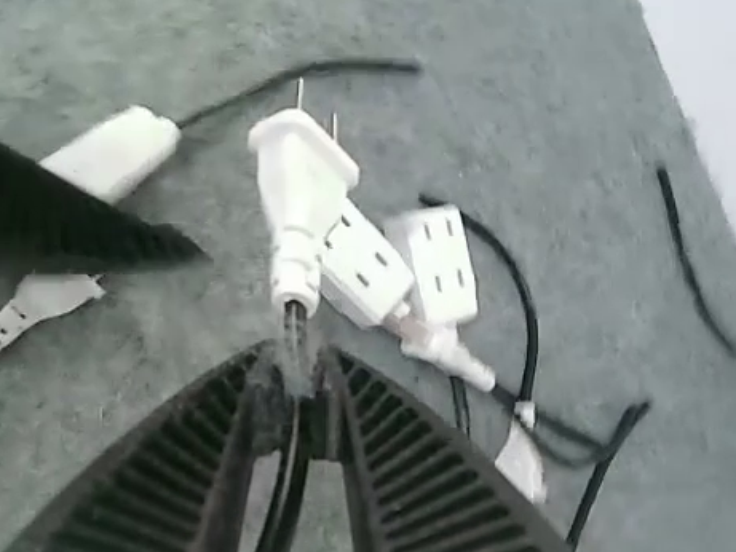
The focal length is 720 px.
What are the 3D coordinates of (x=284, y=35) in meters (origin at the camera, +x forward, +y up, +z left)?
(0.304, 0.103, 0.035)

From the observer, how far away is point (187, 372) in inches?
10.15

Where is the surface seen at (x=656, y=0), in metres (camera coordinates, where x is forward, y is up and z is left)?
(0.424, 0.163, -0.171)

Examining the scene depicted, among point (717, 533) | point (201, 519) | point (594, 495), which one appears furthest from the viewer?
point (717, 533)

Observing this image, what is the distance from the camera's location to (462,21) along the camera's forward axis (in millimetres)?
358

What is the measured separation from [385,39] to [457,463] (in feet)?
0.880

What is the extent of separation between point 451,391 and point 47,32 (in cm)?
21.1

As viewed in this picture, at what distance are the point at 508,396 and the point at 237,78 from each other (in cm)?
17.8

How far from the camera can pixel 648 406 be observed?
368mm

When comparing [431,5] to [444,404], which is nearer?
[444,404]

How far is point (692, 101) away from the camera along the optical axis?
16.86 inches

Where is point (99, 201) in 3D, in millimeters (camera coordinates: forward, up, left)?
(124, 13, 47)

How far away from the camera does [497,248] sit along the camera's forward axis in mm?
337

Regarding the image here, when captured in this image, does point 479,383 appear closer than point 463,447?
No

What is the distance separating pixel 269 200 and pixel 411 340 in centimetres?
15.4

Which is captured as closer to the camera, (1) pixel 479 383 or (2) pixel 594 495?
(1) pixel 479 383

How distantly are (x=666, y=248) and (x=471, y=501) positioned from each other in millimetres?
348

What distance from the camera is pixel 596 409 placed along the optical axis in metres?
0.352

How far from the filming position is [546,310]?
13.73 inches

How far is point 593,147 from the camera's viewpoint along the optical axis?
0.387m

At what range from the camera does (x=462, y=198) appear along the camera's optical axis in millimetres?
335

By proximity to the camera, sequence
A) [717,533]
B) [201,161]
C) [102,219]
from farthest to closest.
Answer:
[717,533], [201,161], [102,219]

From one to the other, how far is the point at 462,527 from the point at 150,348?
187 millimetres
